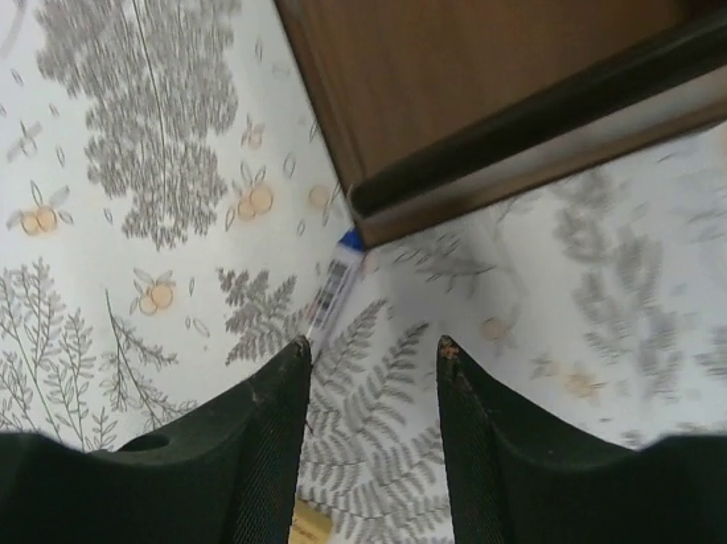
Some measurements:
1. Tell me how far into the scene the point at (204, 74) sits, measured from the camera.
21.6 cm
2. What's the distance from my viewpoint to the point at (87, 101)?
22.2 cm
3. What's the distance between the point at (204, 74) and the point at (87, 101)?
5.2 cm
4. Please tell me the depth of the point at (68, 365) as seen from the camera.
23.0 cm
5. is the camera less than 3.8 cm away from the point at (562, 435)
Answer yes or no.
No
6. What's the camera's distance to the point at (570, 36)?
11.5 cm
